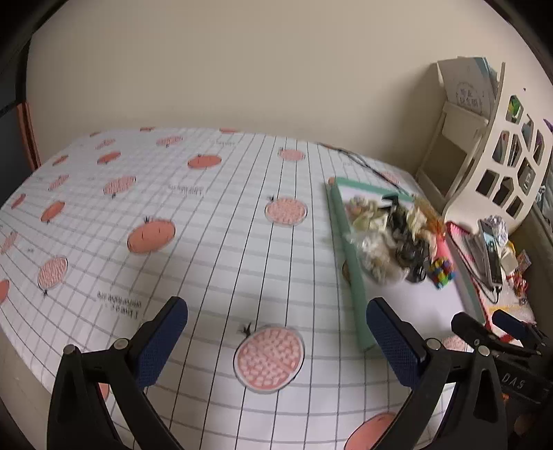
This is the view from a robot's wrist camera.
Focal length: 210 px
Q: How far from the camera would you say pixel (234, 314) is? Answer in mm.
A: 199 mm
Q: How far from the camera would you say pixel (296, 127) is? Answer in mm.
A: 586 mm
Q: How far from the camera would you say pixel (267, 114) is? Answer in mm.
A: 566 mm
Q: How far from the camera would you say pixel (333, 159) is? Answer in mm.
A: 488 mm
